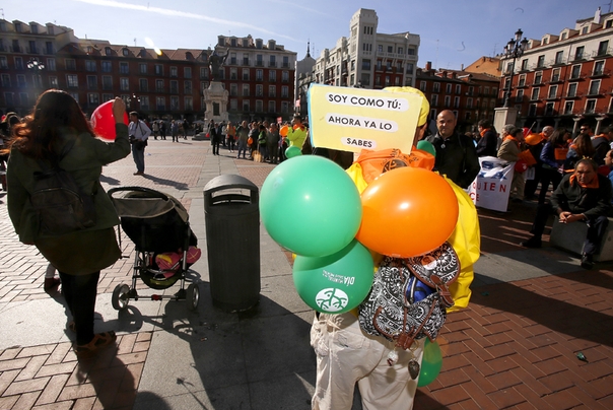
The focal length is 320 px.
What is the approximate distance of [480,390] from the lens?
96.4 inches

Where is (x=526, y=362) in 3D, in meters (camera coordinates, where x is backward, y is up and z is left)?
(-2.74, -1.34, -1.87)

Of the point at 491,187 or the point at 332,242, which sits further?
the point at 491,187

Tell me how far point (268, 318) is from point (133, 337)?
1241mm

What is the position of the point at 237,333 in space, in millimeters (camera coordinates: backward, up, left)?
(-2963, -1195, 639)

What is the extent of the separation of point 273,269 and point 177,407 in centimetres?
220

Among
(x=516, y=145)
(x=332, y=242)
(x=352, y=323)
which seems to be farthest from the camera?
(x=516, y=145)

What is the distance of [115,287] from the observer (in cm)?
347

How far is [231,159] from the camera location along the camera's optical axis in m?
15.3

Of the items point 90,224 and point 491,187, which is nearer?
point 90,224

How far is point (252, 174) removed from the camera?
11282 millimetres

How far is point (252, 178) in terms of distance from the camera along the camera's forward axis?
10.5 meters

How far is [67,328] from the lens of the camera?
3.00m

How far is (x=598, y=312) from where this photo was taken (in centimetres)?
350

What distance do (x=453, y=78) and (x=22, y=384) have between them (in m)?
69.5

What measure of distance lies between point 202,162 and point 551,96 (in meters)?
54.2

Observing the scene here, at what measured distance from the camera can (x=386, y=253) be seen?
130cm

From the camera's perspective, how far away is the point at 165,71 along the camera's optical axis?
5256cm

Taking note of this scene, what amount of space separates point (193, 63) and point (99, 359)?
5875 centimetres

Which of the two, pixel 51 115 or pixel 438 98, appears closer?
pixel 51 115

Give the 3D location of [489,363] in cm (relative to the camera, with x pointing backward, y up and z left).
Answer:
(-271, -134, -154)

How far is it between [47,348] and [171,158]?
1363 centimetres

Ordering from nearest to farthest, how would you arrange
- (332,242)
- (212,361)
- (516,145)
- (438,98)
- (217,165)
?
(332,242) → (212,361) → (516,145) → (217,165) → (438,98)
